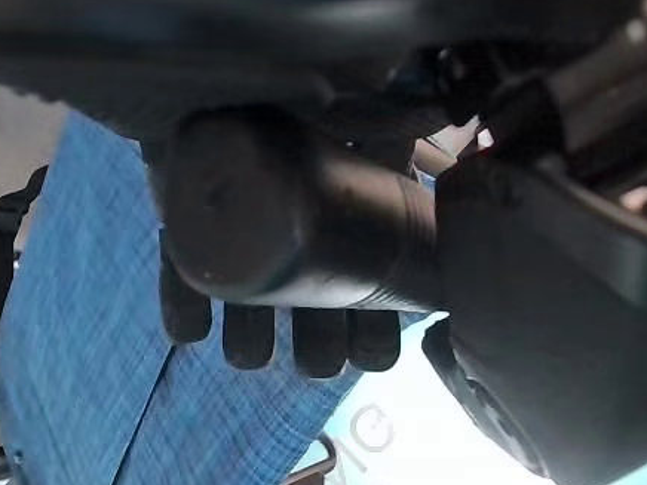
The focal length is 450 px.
Distance of pixel [319, 251] from the lens? Answer: 6.0 cm
What distance is there between pixel [561, 66] and pixel [350, 281]? Answer: 3.7 cm
Not the pixel distance, the real one: how far is pixel [287, 169] from pixel [413, 192]? Answer: 3.3 cm
From this vantage point, how far off is pixel [310, 211]? Answer: 5.8 cm
How far is pixel [287, 169] from me, looking through this camera? Answer: 5.9 cm
Depth comparison between pixel [561, 66] and pixel [413, 192]: which is farther? Answer: pixel [413, 192]
